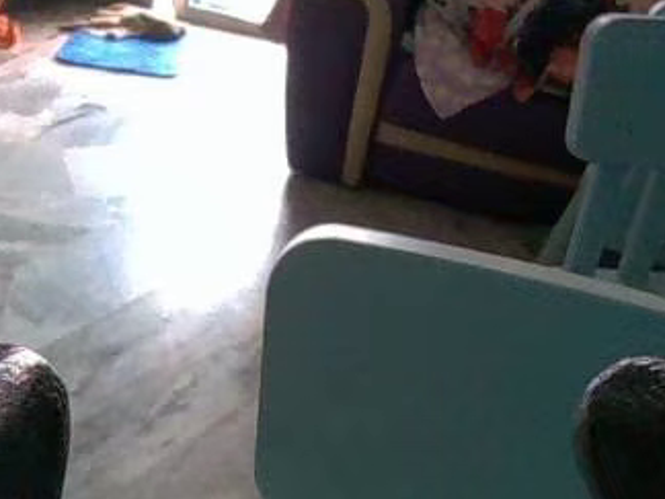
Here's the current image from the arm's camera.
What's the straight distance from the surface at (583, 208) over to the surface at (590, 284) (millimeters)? 814 mm
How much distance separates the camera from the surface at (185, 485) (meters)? 1.18 m
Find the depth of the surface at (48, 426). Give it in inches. 4 in
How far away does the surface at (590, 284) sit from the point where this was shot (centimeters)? 47 cm
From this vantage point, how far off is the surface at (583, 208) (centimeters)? 125 cm
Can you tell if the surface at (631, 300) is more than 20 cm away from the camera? yes
